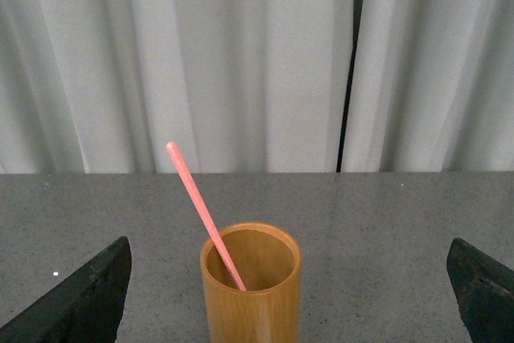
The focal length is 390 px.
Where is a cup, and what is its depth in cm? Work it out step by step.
Position in the image: (253, 322)
Opposite edges: (206, 305), (298, 305)
Size in pixels = 298 - 206 = 92 px
Real size ~ 7.4 cm
Distance from the camera = focal length * real size / size in pixels = 390 * 7.4 / 92 = 31.4 cm
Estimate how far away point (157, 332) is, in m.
0.399
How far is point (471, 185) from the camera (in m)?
0.629
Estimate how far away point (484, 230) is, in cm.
53.3
